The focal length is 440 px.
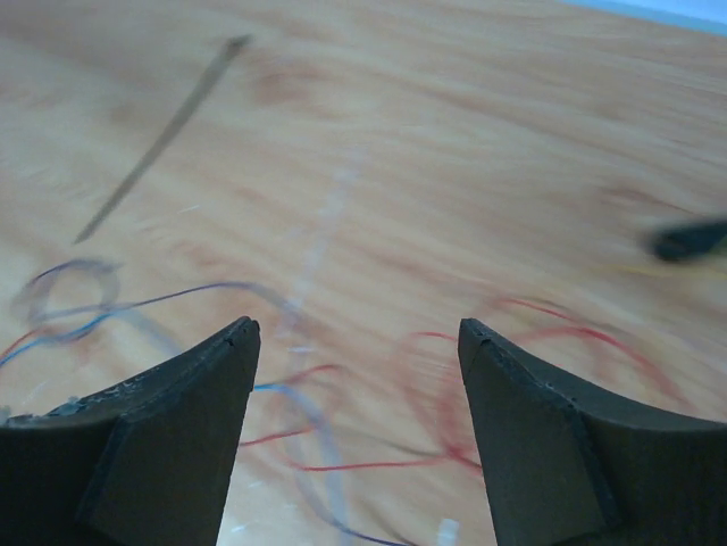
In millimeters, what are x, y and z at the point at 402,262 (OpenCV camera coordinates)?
(32, -6, 330)

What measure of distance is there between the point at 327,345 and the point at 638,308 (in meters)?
0.21

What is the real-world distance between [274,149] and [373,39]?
0.441 ft

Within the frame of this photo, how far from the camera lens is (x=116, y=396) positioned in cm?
8.1

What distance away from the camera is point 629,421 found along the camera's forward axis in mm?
67

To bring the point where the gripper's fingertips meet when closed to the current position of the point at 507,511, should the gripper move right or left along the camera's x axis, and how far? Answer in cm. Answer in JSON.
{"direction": "right", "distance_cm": 4.1}

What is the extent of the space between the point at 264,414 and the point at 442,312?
5.85 inches

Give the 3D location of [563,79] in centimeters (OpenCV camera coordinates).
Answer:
(16.0, -15.0, 34.4)

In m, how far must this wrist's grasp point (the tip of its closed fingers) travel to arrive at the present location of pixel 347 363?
0.17

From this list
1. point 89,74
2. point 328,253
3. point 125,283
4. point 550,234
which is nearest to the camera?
point 550,234

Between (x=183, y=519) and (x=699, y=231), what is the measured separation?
33.5cm

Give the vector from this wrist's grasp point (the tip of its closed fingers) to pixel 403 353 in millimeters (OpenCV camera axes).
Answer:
(37, 39, 162)

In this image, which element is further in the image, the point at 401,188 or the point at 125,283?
the point at 125,283

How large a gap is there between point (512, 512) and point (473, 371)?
4.1 centimetres

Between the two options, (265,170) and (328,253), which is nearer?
(328,253)

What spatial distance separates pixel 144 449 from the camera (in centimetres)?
6.9

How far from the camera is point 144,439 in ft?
0.23

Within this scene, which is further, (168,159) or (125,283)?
(168,159)

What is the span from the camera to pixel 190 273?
36.7 cm

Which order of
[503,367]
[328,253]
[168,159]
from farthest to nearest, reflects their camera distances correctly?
[168,159], [328,253], [503,367]

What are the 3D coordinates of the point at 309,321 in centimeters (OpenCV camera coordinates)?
(-3.8, 3.8, 33.3)

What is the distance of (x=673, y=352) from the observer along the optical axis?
27.5 cm

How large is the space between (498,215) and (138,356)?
30.4cm

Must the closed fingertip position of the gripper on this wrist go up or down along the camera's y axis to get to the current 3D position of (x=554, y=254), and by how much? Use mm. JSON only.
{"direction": "up", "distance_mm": 31}

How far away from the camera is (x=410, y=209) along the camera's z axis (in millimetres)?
341

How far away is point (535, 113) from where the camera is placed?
0.34 m

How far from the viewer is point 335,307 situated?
33.1 cm
